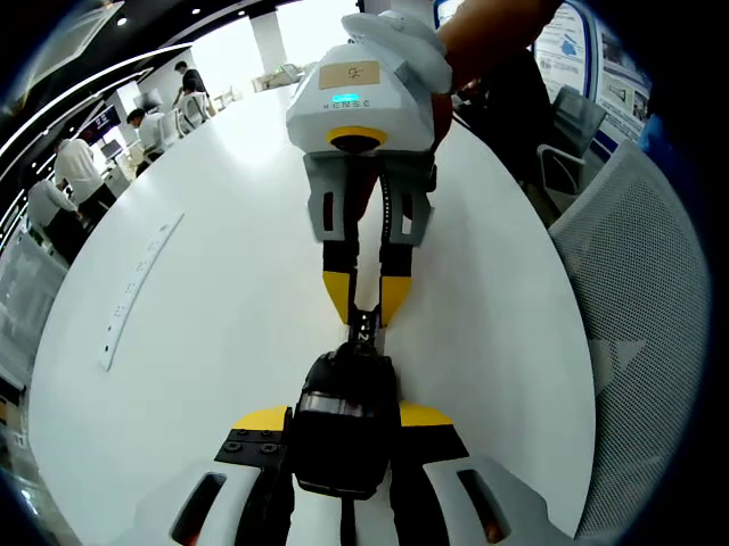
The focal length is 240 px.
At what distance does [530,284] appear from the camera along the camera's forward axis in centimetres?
19.6

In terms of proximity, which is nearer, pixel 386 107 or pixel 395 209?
pixel 386 107

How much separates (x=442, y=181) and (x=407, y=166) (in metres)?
0.20

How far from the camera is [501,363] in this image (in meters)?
0.16

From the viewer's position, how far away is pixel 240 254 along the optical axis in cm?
25.9

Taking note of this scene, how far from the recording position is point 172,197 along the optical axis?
40.0cm

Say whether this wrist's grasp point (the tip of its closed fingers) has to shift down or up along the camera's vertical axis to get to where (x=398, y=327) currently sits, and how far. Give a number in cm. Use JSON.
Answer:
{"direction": "up", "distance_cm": 2.7}

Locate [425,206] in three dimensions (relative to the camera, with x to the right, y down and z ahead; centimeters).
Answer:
(4.9, -5.3, 14.5)

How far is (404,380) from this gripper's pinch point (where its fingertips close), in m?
0.07

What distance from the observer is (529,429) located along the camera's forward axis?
0.417ft

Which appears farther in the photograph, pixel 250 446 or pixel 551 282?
pixel 551 282

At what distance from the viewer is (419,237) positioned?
0.15 meters

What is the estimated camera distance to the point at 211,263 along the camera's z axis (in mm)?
259

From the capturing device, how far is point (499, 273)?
0.21 m

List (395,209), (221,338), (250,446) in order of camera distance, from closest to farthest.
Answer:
(250,446) → (395,209) → (221,338)

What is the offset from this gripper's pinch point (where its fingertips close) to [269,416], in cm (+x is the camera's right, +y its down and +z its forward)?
(-3.9, -0.1, -2.3)

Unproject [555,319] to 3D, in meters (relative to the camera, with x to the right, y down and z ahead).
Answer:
(0.202, 0.030, 0.172)

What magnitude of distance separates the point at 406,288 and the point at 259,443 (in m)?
0.14

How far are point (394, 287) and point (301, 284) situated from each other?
0.10 metres

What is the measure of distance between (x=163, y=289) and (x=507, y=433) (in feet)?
1.31

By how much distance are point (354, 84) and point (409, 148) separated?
4.4 centimetres

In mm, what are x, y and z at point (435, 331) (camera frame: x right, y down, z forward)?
(70, 35, 186)

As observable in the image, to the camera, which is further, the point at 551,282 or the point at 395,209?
the point at 551,282

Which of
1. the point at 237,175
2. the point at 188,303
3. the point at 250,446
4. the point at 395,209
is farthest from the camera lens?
the point at 237,175

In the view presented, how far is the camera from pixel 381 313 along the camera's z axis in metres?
0.18

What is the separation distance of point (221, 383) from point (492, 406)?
22.4 centimetres

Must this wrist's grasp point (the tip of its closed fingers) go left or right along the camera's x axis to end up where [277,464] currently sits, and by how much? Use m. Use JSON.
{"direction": "left", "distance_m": 0.027}
